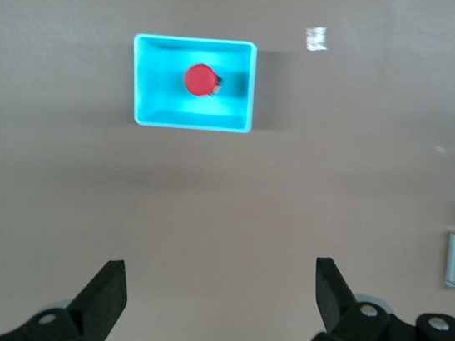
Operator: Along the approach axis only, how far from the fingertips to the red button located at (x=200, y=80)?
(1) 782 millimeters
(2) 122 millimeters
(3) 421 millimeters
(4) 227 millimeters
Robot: 4
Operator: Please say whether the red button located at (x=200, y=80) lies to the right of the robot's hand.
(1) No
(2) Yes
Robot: 1
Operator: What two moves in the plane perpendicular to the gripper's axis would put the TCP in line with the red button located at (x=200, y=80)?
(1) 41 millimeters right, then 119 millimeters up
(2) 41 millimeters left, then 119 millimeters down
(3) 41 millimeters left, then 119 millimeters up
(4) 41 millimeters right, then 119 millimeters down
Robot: 3
